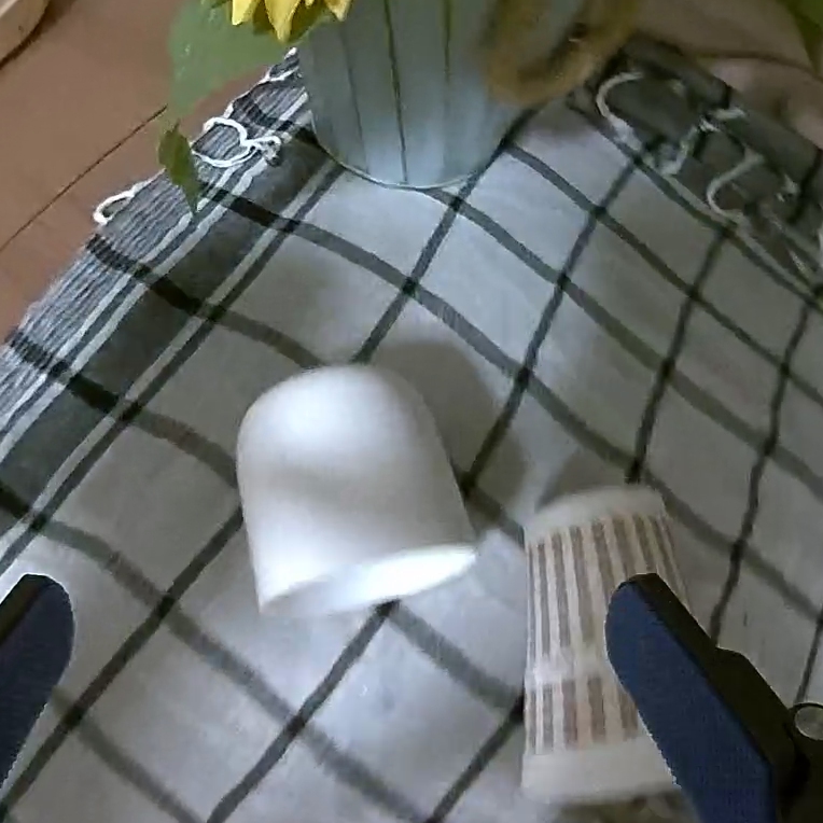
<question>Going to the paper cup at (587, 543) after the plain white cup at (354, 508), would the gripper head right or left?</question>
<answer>Right.</answer>
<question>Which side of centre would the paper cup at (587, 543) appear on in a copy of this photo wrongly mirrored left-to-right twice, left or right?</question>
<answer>Right.</answer>
